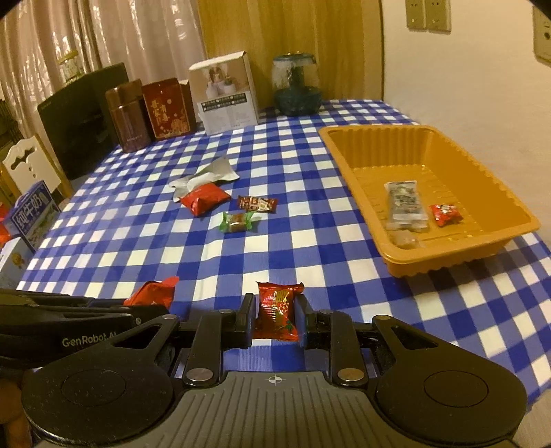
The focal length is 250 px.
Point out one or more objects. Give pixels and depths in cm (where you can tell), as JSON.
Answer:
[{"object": "glass jar", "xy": [296, 86]}, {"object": "clear long packet", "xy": [405, 203]}, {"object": "brown candy", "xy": [258, 203], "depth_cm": 33.4}, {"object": "white carton", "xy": [227, 93], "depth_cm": 52.3}, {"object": "dark red box", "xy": [167, 109], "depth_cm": 56.1}, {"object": "silver wrapper", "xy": [210, 172], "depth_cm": 40.3}]

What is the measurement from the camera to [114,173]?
526mm

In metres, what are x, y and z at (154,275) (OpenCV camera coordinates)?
(-0.143, 0.044, 0.281)

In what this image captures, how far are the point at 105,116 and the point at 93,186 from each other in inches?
14.96

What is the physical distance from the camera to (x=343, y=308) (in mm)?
221

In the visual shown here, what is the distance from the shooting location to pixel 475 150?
34.9cm

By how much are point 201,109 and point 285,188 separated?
0.354 m

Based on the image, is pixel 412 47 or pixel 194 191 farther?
pixel 412 47

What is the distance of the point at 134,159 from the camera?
56.5 centimetres

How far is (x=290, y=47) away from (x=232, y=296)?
0.661m

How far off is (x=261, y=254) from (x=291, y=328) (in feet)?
0.516

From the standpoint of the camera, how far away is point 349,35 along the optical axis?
0.532m

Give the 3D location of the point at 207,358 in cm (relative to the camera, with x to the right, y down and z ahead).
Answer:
(-1.8, 3.3, 6.4)

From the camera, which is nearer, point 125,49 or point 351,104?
point 351,104

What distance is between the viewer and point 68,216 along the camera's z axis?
0.416 m

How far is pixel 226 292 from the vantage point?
0.824 ft

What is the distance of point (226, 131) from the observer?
1.939 feet

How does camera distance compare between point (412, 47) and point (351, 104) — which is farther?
point (351, 104)
